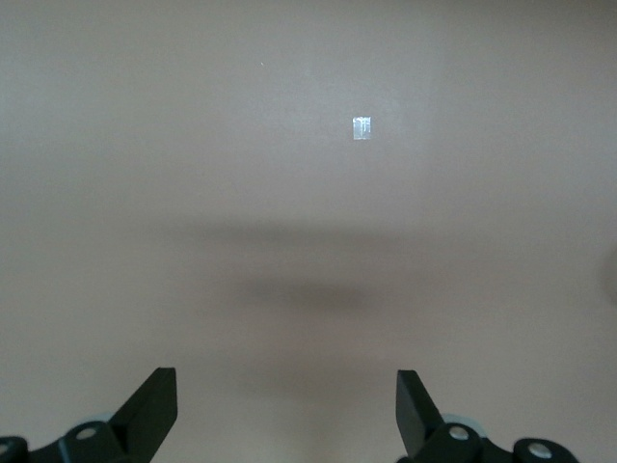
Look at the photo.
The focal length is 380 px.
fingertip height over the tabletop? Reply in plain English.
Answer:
To bring its tips level with the tabletop, the hand must descend 39.3 cm.
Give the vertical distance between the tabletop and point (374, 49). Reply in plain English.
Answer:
Measured up from the tabletop, point (374, 49) is at 0.0 cm.
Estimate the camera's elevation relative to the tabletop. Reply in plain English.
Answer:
The lens's height over the tabletop is 53.9 cm.
